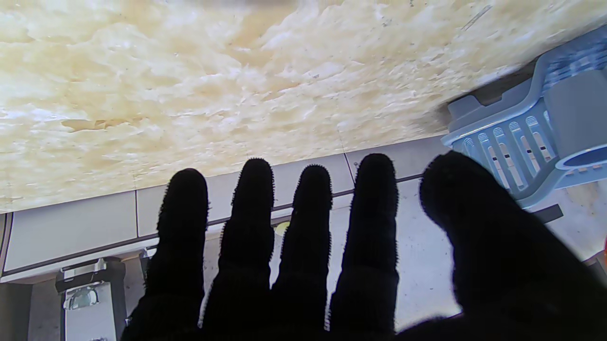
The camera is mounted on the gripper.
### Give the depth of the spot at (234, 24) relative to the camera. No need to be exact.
approximately 190 mm

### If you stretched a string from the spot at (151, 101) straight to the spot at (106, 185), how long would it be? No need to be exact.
approximately 284 mm

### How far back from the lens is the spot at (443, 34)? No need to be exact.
approximately 260 mm

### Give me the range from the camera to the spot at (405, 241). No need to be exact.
approximately 614 mm

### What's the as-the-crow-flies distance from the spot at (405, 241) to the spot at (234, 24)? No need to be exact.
approximately 594 mm

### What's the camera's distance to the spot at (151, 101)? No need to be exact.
approximately 254 mm

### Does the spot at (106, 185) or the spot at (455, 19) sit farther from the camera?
the spot at (106, 185)

